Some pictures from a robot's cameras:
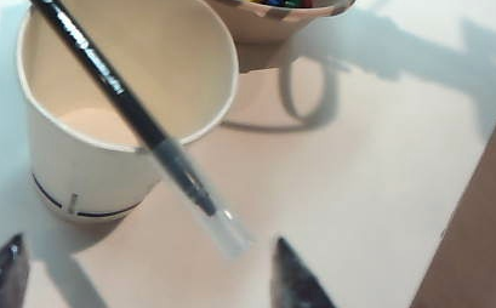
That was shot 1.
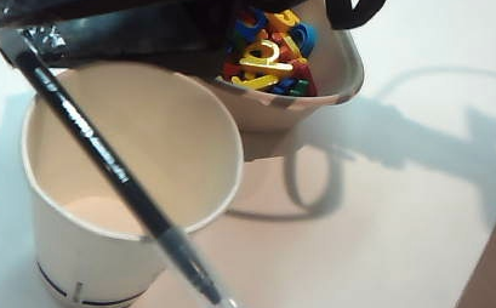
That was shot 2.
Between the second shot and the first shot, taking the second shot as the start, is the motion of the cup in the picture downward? No.
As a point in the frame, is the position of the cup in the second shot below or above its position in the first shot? Below.
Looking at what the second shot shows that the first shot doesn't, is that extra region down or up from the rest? Up.
